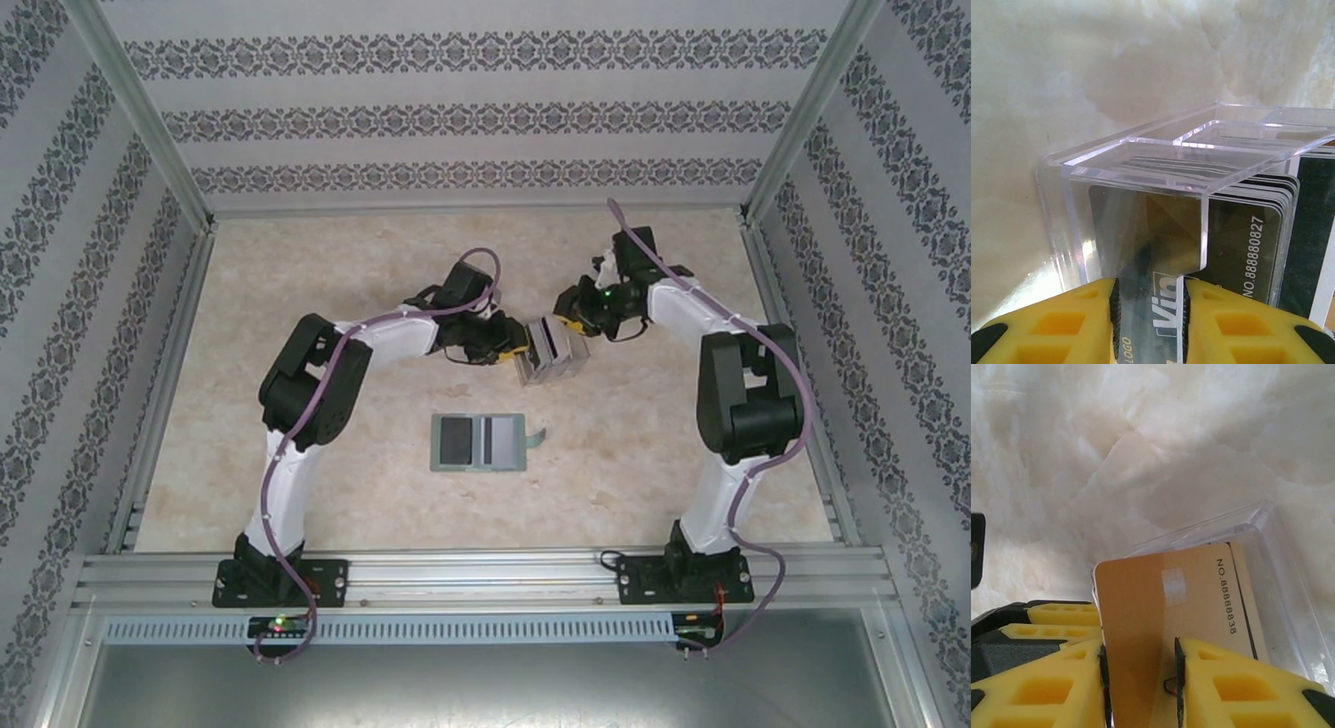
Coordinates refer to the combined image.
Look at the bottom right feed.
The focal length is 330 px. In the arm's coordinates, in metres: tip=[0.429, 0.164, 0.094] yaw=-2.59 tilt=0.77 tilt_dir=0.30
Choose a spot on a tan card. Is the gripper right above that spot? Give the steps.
Tan card: at (1168, 601)
Going straight down, the gripper lands at: (1144, 654)
Error right in the image ≈ 0.000 m
Error up in the image ≈ 0.013 m
Image right, in the arm's axes = (cos(yaw), sin(yaw)) = (cos(-2.59), sin(-2.59)) = (-0.852, -0.524)
Image up, in the arm's axes = (-sin(yaw), cos(yaw)) = (0.524, -0.852)
Move = error right × image right + error up × image up = 0.000 × (-0.852, -0.524) + 0.013 × (0.524, -0.852) = (0.007, -0.011) m
Goal = tip + move = (0.429, 0.164) + (0.007, -0.011) = (0.436, 0.153) m
Length of the move = √(0.007² + (-0.011)²) = 0.013 m
Lined up (within 0.02 m)? 0.013 < 0.02, so yes
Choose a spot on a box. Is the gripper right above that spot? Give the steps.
Box: at (1277, 567)
Going straight down, the gripper lands at: (1144, 654)
Error right in the image ≈ 0.005 m
Error up in the image ≈ 0.003 m
Image right, in the arm's axes = (cos(yaw), sin(yaw)) = (cos(-2.59), sin(-2.59)) = (-0.852, -0.524)
Image up, in the arm's axes = (-sin(yaw), cos(yaw)) = (0.524, -0.852)
Move = error right × image right + error up × image up = 0.005 × (-0.852, -0.524) + 0.003 × (0.524, -0.852) = (-0.003, -0.005) m
Goal = tip + move = (0.429, 0.164) + (-0.003, -0.005) = (0.426, 0.159) m
Length of the move = √((-0.003)² + (-0.005)²) = 0.006 m
Lined up (within 0.02 m)? 0.006 < 0.02, so yes
